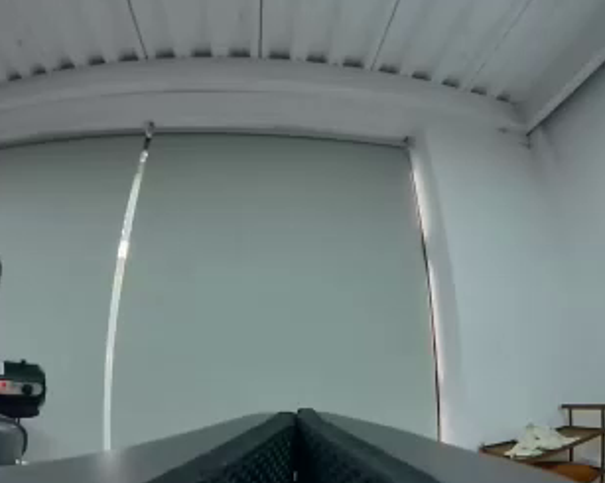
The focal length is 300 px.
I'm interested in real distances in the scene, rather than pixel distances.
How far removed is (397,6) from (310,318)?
6.456 ft

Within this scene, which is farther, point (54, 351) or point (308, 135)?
point (308, 135)

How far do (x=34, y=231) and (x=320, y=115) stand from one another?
211.8cm

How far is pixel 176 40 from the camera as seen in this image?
1.70 metres

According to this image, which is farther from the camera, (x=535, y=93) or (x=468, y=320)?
(x=535, y=93)

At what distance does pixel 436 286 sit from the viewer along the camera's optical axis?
1.80m

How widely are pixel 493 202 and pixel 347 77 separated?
133.3 centimetres

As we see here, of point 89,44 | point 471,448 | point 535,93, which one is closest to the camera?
point 471,448

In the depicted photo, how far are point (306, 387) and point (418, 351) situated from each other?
72.0 centimetres

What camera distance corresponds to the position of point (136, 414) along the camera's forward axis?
1.32 meters

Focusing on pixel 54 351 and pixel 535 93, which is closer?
pixel 54 351

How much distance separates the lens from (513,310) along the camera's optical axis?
64.13 inches

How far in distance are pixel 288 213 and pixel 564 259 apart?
2093 millimetres

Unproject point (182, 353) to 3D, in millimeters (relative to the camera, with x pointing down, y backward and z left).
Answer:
(607, -1482, 653)

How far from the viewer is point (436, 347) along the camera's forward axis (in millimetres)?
1709

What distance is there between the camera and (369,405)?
1.53m

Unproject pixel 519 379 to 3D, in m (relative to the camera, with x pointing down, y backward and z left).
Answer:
(0.813, -1.475, -1.319)

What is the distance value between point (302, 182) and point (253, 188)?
0.33 metres

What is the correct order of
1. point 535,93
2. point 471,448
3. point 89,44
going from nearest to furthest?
point 471,448 < point 89,44 < point 535,93

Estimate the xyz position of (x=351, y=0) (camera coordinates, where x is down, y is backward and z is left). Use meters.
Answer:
(-1.446, -1.533, -0.301)

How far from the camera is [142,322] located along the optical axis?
1506mm

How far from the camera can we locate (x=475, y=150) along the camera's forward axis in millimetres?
2062

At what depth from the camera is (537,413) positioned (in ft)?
4.62
